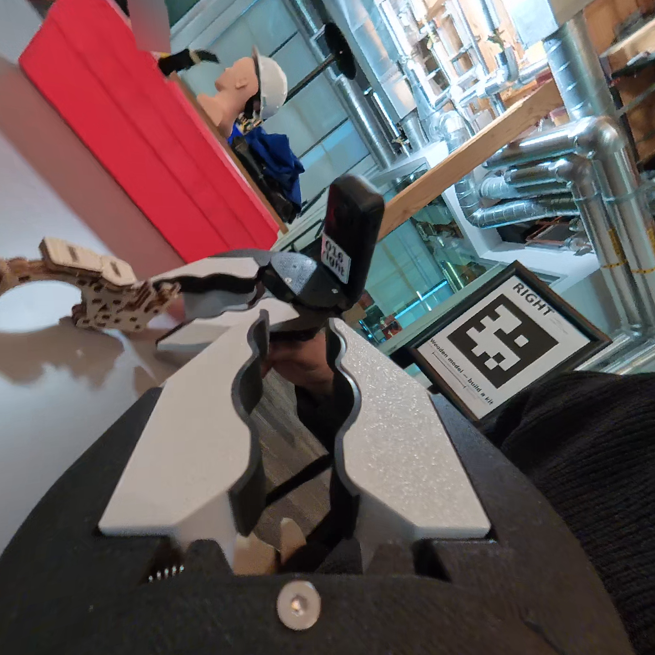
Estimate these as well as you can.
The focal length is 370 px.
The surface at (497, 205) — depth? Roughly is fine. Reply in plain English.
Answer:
The surface at (497, 205) appears at a camera distance of 390 cm.
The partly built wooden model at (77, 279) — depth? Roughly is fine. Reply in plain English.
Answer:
The partly built wooden model at (77, 279) appears at a camera distance of 16 cm.
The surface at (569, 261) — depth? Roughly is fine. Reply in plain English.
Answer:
The surface at (569, 261) appears at a camera distance of 334 cm.
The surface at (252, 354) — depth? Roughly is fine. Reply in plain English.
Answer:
The surface at (252, 354) appears at a camera distance of 11 cm.
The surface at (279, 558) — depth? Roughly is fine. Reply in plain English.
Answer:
The surface at (279, 558) appears at a camera distance of 25 cm.
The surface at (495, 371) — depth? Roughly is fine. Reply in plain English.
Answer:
The surface at (495, 371) appears at a camera distance of 79 cm.
